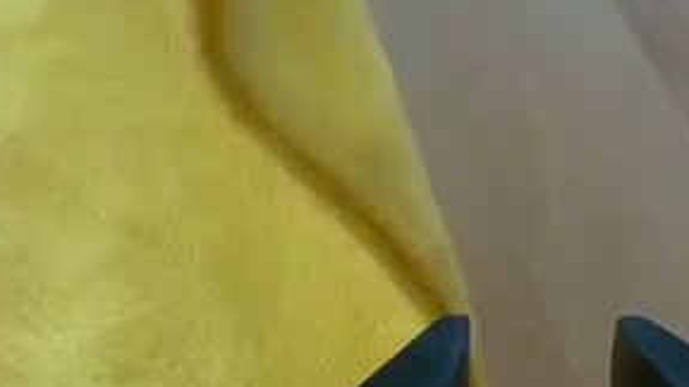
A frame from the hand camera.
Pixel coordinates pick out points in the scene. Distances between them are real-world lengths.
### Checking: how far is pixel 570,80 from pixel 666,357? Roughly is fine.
4 in.

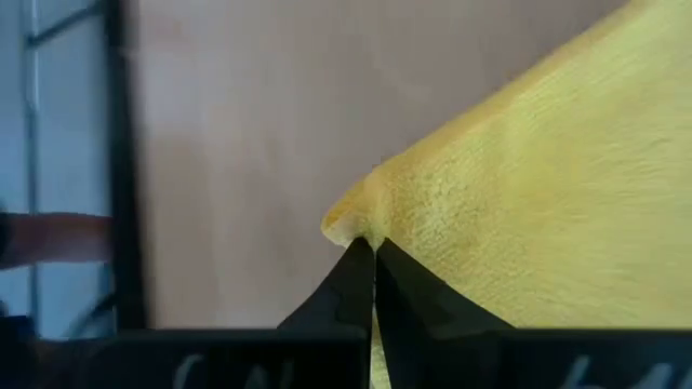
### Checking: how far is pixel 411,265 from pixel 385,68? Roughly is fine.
4 in.

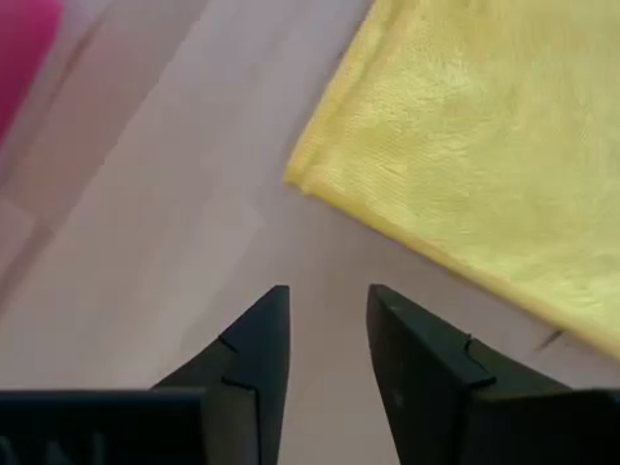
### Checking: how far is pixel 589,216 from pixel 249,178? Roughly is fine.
6 in.

